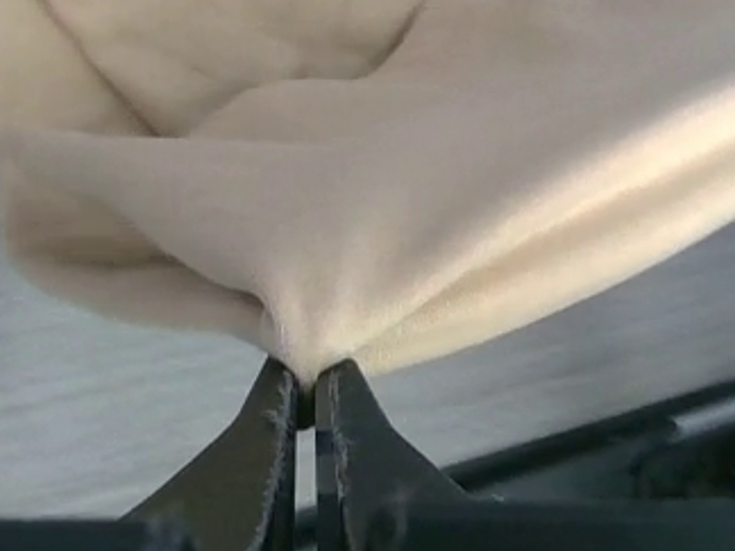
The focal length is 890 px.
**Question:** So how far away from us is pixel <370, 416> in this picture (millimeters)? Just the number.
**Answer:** 115

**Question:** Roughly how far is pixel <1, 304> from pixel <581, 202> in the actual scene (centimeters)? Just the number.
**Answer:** 24.1

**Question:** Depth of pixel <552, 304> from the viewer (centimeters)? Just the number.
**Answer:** 17.6

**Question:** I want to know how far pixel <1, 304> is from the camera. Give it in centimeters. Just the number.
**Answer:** 33.1

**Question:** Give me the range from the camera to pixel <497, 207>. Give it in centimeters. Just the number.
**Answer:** 15.9

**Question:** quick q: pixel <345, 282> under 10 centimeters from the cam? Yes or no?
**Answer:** no

